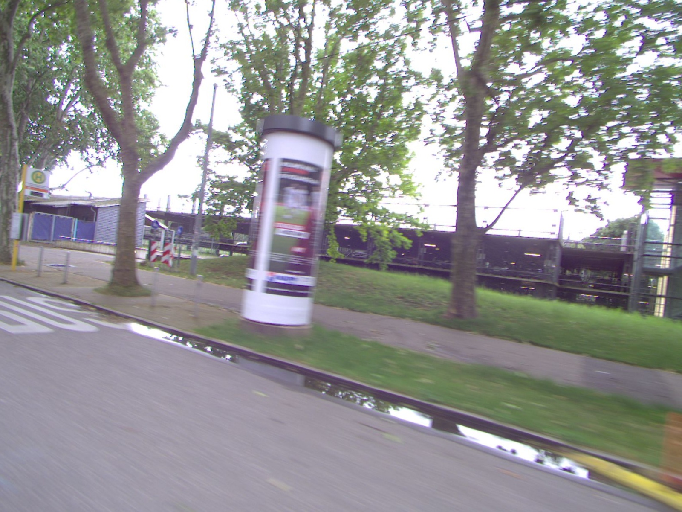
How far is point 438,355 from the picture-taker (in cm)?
841

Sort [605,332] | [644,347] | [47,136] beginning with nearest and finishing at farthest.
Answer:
[644,347] → [605,332] → [47,136]

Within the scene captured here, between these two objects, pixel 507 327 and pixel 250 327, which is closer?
pixel 250 327

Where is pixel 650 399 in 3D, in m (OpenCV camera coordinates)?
(5.24, 2.34, 7.00)

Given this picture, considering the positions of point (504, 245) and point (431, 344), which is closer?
point (431, 344)

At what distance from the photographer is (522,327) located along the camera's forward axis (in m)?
12.6

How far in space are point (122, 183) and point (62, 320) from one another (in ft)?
17.5

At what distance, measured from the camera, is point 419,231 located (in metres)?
30.1

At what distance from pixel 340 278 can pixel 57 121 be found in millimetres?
30214

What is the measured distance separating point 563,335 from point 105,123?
1389 centimetres

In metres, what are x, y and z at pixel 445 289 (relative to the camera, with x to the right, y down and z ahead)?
(4.70, 1.48, 18.82)

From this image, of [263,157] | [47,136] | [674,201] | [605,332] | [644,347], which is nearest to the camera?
[263,157]

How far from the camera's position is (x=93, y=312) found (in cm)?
907

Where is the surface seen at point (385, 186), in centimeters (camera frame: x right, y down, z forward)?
(255, -378, 2381)

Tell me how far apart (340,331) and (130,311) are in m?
4.65

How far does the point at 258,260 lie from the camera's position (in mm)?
8185

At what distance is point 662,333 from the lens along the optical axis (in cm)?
1428

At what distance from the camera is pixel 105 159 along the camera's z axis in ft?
130

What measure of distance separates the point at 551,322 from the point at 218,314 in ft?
35.3

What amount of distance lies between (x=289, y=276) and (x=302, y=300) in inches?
22.2

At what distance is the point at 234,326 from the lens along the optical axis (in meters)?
8.21

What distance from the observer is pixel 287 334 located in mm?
8006

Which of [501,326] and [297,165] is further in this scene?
[501,326]
